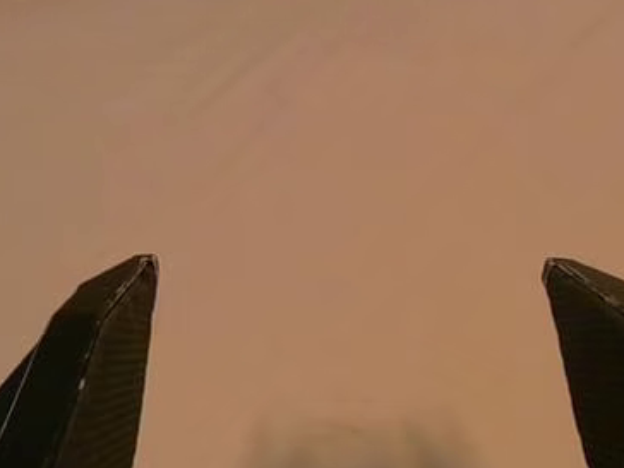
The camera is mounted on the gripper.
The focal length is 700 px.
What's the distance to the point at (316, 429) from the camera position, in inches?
13.8 in

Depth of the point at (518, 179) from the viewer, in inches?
18.3 in

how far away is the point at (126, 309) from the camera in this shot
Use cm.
9.6 cm

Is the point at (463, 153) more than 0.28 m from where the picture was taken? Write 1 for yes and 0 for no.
1

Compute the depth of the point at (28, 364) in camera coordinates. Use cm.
8.2 cm

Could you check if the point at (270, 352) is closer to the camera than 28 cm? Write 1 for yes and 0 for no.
0

